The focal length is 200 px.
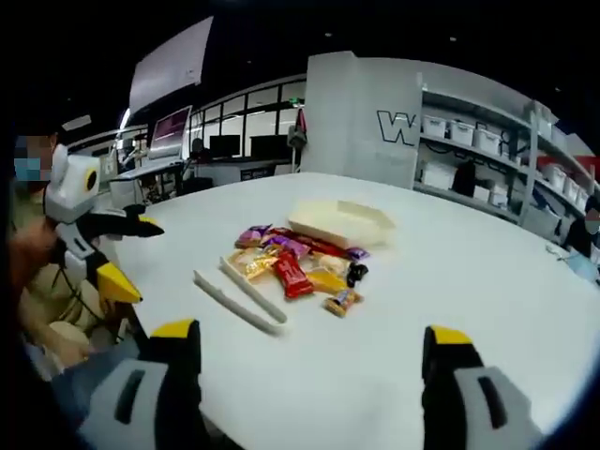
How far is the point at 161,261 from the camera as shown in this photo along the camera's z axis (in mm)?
244

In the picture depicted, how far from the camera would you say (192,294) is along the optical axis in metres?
0.19

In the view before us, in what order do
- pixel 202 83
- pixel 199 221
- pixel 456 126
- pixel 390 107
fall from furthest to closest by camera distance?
1. pixel 202 83
2. pixel 390 107
3. pixel 456 126
4. pixel 199 221

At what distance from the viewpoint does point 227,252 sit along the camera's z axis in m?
0.29

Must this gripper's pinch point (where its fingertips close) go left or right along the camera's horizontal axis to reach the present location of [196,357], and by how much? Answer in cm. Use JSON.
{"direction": "left", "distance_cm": 6.4}

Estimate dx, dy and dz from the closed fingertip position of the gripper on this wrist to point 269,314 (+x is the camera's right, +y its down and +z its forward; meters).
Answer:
(-0.053, 0.024, 0.058)

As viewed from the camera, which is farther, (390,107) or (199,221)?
(390,107)

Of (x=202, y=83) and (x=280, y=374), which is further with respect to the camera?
(x=202, y=83)

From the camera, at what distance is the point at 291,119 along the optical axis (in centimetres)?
313.6

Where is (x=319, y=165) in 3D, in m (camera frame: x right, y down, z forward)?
(0.121, -0.979, 2.594)

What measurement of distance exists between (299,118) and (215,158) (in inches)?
52.48

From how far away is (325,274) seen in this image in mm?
226

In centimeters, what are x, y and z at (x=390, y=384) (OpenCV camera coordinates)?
(6.4, 11.9, 11.4)

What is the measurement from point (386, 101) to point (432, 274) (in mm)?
2696

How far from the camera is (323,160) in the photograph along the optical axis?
8.355 feet

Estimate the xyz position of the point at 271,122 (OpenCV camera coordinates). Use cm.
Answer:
(-75.7, -220.9, 329.8)

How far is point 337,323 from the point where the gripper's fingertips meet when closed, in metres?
0.06

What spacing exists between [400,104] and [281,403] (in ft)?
9.53

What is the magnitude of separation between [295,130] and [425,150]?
1.74m

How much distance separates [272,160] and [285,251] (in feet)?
8.01

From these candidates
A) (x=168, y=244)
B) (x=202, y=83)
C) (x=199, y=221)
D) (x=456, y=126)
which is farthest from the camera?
(x=202, y=83)

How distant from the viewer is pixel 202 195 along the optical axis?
621mm

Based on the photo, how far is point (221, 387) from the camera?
4.10 inches

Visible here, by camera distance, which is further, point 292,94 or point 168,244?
point 292,94

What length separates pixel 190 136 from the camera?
3989 mm

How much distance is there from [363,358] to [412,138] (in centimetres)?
271.0

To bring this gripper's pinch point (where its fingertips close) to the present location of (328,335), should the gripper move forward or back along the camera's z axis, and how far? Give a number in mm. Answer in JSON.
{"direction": "forward", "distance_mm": 38}
